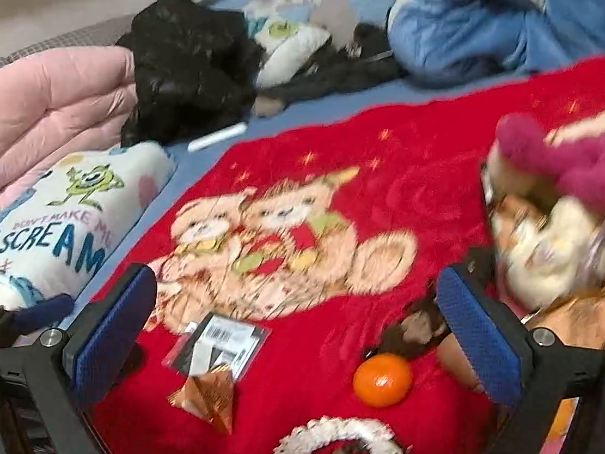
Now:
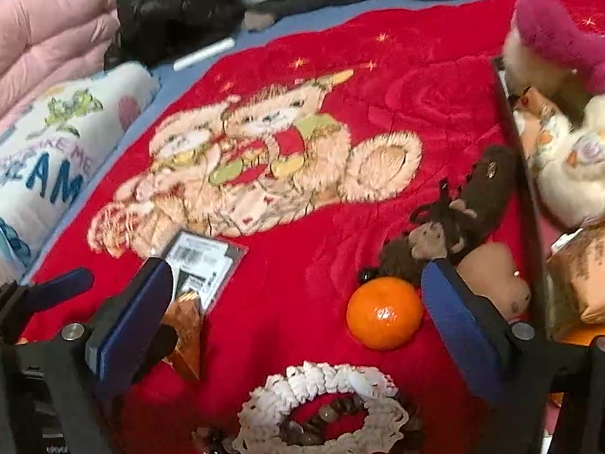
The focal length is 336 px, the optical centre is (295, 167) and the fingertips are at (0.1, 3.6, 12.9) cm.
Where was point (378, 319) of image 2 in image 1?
[378, 385]
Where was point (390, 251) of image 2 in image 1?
[386, 335]
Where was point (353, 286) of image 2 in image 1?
[358, 361]
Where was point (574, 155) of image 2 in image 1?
[532, 257]
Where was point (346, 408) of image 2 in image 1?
[353, 450]
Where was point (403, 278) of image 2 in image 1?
[398, 354]
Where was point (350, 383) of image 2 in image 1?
[357, 431]
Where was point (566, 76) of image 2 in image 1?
[537, 183]
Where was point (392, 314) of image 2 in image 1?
[388, 381]
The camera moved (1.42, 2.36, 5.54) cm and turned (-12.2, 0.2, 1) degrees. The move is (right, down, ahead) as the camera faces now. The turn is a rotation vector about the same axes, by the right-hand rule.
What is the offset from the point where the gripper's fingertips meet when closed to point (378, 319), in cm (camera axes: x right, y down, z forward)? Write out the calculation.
Match in image 1: (378, 385)
Lens distortion: too large to triangulate
Depth ≈ 14.6 cm
Right of the camera ≈ 4.0 cm
Down from the camera ≈ 7.3 cm
Offset = (right, down, depth) - fingertips = (4.0, 7.3, 14.6) - (0.1, 3.6, 12.9) = (3.9, 3.7, 1.7) cm
Between the fingers? no
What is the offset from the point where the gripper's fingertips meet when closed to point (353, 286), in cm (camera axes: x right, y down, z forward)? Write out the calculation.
Match in image 1: (358, 361)
Lens distortion: too large to triangulate
Depth ≈ 18.5 cm
Right of the camera ≈ 3.4 cm
Down from the camera ≈ 6.9 cm
Offset = (right, down, depth) - fingertips = (3.4, 6.9, 18.5) - (0.1, 3.6, 12.9) = (3.3, 3.3, 5.6) cm
Between the fingers? no
